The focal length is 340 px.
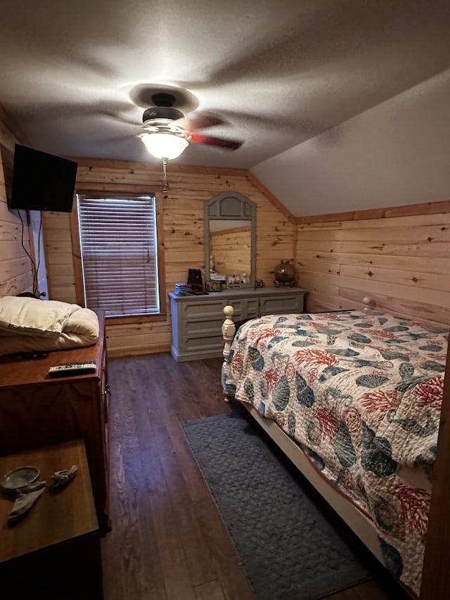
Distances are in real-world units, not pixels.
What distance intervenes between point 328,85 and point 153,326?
3219mm

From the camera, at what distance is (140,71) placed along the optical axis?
180 centimetres

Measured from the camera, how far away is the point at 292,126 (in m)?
2.69

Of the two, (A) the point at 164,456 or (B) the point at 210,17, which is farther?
(A) the point at 164,456

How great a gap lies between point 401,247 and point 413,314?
0.61 m

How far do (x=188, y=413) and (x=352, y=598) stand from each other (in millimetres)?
1692

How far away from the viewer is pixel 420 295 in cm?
294

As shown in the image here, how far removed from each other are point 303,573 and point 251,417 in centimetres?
127

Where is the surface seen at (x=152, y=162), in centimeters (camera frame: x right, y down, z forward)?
(-84, -160, 399)

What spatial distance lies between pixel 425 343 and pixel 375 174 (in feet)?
4.97

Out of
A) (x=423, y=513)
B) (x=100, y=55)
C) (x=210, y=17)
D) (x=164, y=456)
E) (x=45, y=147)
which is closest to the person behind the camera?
(x=423, y=513)

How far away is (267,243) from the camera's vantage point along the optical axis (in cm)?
469

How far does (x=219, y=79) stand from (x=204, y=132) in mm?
1051

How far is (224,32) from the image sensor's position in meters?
1.46

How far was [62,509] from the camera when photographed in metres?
1.18

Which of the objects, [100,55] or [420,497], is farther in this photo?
[100,55]

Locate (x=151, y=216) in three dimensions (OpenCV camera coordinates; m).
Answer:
(-0.89, -1.01, 4.16)

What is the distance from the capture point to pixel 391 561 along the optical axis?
1.26m

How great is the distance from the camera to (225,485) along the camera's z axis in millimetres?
2021

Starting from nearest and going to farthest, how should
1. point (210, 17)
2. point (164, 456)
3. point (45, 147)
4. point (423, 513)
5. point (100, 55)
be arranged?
point (423, 513) < point (210, 17) < point (100, 55) < point (164, 456) < point (45, 147)

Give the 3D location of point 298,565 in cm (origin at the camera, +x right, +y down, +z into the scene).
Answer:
(33, 119, 154)

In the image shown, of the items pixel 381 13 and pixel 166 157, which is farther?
pixel 166 157

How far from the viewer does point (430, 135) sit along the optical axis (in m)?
2.23
